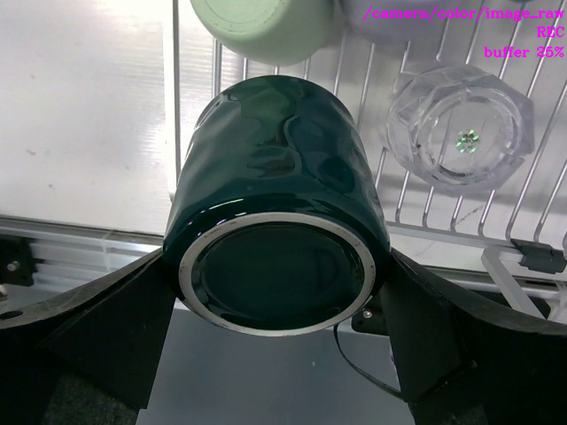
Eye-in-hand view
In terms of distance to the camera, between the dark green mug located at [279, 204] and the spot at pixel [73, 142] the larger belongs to the spot at pixel [73, 142].
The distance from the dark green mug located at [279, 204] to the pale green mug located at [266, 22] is 10.6 centimeters.
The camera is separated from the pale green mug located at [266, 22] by 16.2 centimeters.
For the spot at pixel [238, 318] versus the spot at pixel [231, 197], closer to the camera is the spot at pixel [231, 197].
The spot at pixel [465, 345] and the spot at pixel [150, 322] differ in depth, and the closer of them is the spot at pixel [465, 345].
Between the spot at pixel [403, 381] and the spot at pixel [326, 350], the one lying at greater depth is the spot at pixel [326, 350].
